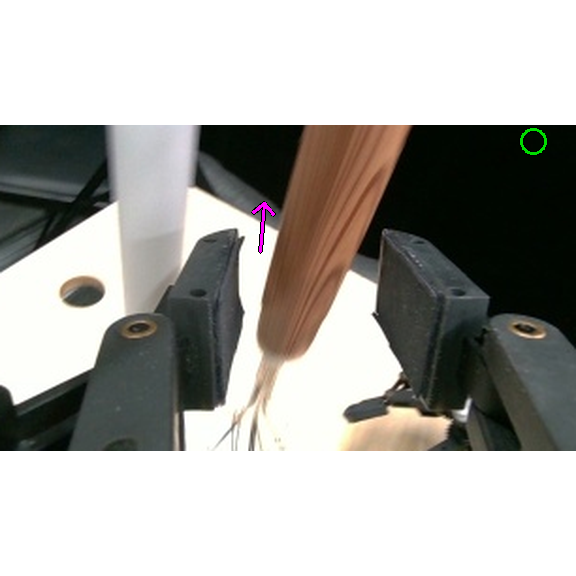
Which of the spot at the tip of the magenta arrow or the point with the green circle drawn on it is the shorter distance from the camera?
The point with the green circle drawn on it, by the look of it.

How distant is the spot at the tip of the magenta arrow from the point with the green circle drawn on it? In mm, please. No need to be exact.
That's roughly 867 millimeters.

